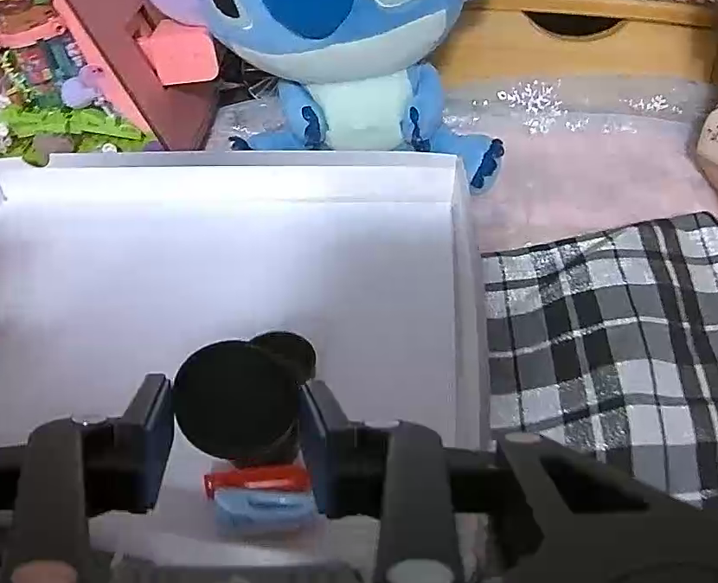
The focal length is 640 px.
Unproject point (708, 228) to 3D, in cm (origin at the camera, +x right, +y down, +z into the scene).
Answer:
(19.9, -3.0, 32.4)

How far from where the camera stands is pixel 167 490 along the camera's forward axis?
237 millimetres

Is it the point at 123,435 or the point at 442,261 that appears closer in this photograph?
the point at 123,435

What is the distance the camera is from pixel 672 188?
373 millimetres

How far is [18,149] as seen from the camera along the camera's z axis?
0.373 metres

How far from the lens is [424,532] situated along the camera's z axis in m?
0.069

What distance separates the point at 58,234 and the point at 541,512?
0.340m

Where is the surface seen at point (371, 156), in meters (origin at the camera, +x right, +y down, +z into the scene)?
(0.008, -0.073, 0.347)

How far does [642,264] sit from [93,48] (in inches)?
12.38

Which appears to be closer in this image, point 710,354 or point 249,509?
point 249,509

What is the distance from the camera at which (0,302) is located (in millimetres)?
307

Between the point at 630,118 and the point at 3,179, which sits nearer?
the point at 3,179

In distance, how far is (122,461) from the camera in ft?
0.299

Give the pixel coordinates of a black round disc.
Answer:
(234, 396)

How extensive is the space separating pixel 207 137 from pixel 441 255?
19.0cm

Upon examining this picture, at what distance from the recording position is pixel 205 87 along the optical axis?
0.415m

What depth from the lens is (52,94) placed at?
357 mm

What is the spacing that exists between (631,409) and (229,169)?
0.245 m
